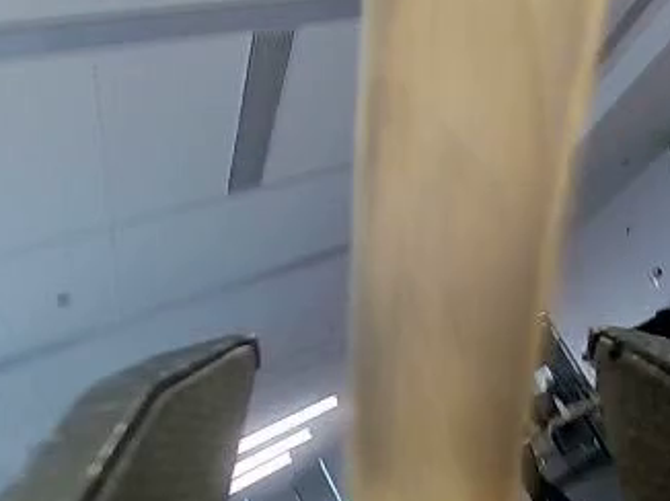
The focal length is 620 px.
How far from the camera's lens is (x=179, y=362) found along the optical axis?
3.35 inches

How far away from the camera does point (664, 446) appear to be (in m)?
0.068

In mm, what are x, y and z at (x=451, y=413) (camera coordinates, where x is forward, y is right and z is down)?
(86, 16, 23)

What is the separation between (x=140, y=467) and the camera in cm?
6.9

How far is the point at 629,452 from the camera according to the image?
80 mm

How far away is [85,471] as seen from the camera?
0.066m

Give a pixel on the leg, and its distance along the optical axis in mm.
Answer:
(465, 251), 83 mm

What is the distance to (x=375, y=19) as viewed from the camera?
0.085m

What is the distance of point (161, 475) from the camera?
0.072 metres

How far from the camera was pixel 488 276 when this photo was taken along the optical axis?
82 mm
